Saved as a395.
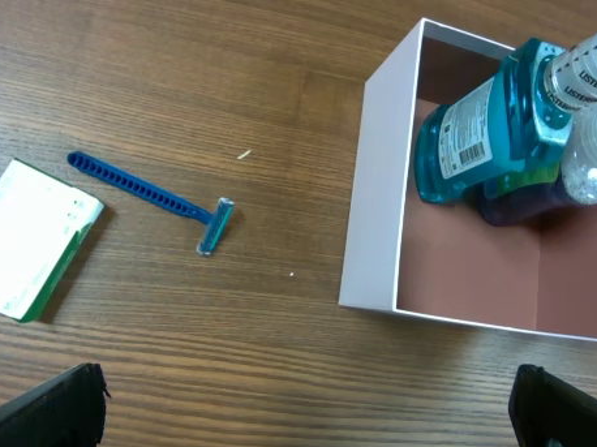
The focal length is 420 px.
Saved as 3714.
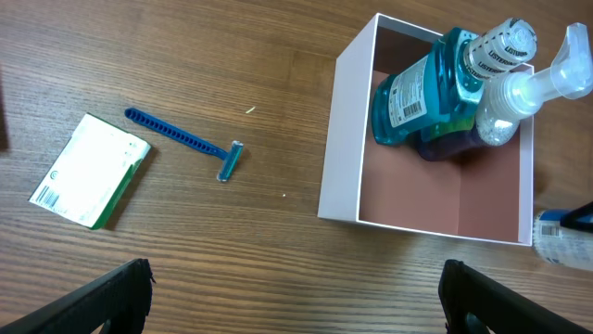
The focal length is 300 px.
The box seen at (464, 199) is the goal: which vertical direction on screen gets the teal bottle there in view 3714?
down
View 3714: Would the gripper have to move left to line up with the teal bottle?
No
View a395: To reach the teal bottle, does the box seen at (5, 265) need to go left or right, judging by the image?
right
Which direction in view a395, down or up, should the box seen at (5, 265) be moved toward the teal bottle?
up
